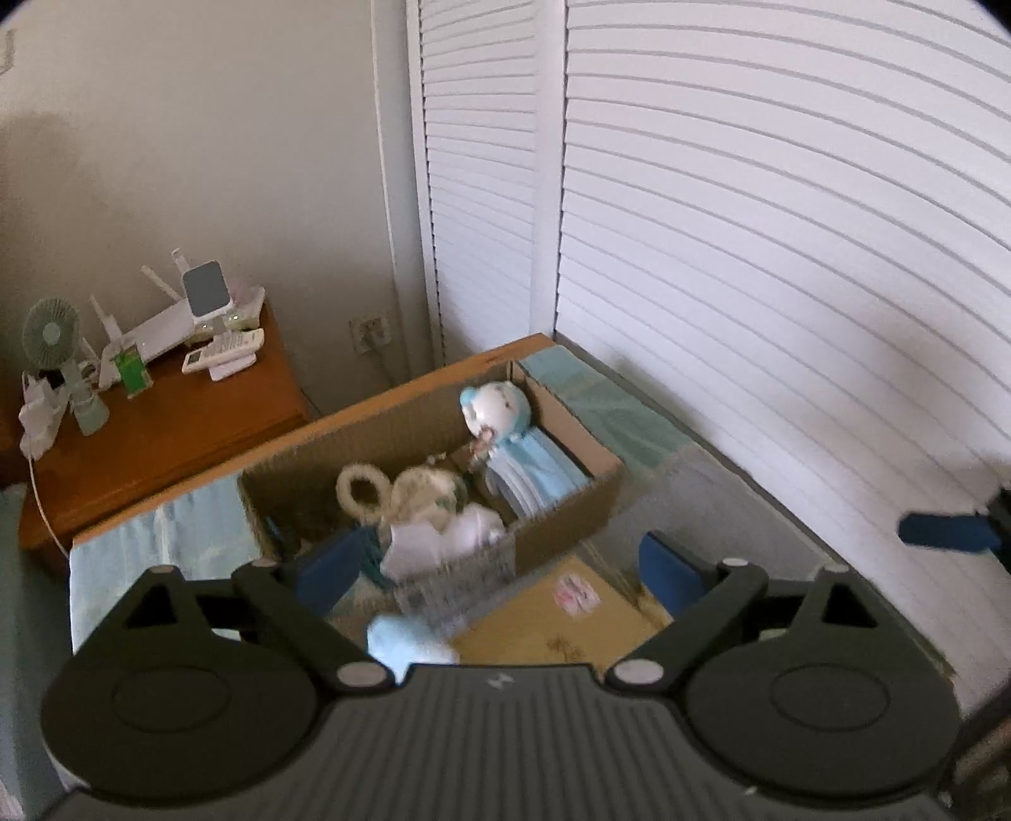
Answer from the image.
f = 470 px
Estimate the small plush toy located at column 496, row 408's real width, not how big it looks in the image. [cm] 4.9 centimetres
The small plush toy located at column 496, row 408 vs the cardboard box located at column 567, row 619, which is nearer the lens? the cardboard box
